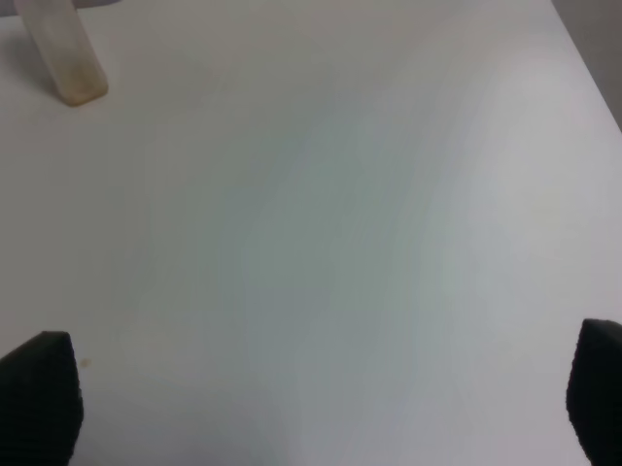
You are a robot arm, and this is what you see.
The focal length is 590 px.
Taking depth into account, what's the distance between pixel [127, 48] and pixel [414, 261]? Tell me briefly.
382mm
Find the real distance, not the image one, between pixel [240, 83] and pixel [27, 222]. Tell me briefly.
The distance is about 236mm.
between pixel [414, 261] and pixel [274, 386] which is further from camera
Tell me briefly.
Probably pixel [414, 261].
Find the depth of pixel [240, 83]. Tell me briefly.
It's 587mm away.
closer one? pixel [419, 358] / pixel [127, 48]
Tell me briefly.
Pixel [419, 358] is closer.
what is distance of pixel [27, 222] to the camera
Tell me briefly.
Somewhere near 477mm.
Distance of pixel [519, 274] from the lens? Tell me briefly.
It's roughly 451mm from the lens.
